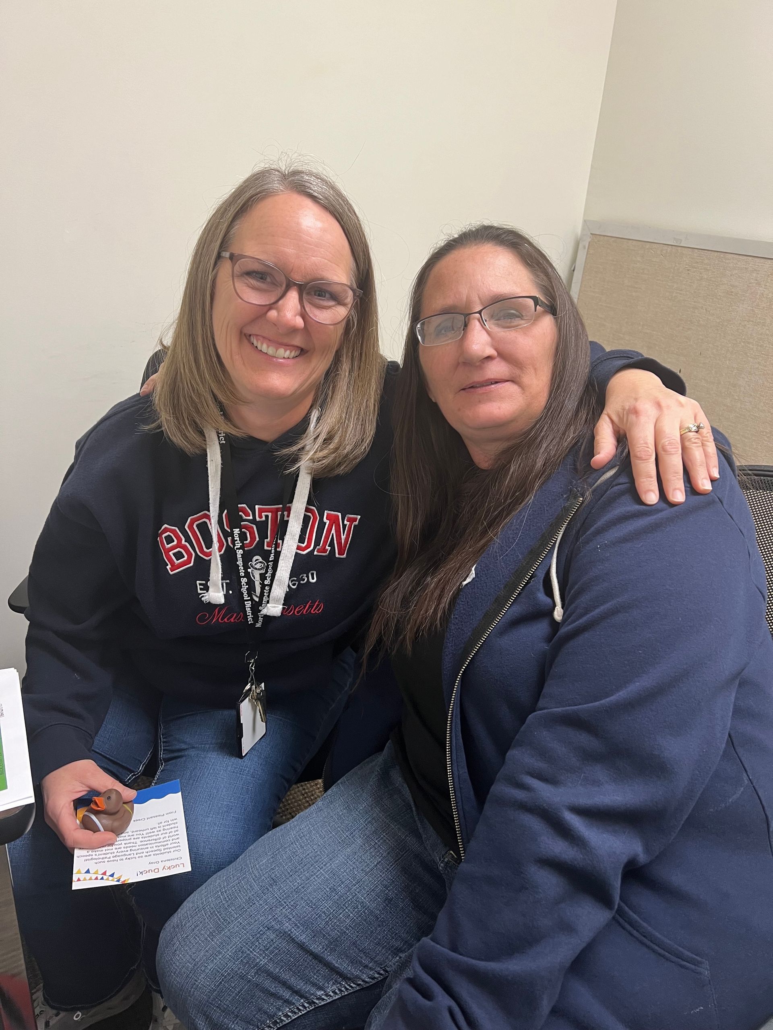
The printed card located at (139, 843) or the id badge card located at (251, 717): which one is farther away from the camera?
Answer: the id badge card
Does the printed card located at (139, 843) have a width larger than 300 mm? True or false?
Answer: false
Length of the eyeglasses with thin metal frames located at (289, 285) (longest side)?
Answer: 133 mm
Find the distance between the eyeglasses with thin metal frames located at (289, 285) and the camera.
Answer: 870 mm
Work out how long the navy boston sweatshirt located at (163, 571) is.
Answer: 689 mm
